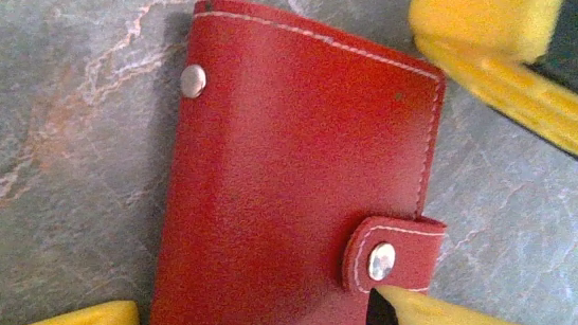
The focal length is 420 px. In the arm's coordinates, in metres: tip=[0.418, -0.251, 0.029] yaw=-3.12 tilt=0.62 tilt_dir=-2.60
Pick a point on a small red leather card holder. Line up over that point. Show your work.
Small red leather card holder: pixel (284, 216)
Going straight down, the gripper lands at: (252, 307)
Offset right in the picture: about 0.006 m
Offset up in the picture: about 0.022 m
Picture right, in the arm's axes = (cos(yaw), sin(yaw)) = (cos(-3.12), sin(-3.12)) = (-1.000, -0.022)
Picture up, in the arm's axes = (-sin(yaw), cos(yaw)) = (0.022, -1.000)
Move = offset right * picture right + offset up * picture up = 0.006 * (-1.000, -0.022) + 0.022 * (0.022, -1.000) = (-0.006, -0.022) m
Target = tip + move = (0.418, -0.251) + (-0.006, -0.022) = (0.412, -0.273) m
Distance to move = sqrt((-0.006)^2 + (-0.022)^2) = 0.023 m
Lined up before moving (within 0.02 m)? 0.023 >= 0.02, so no
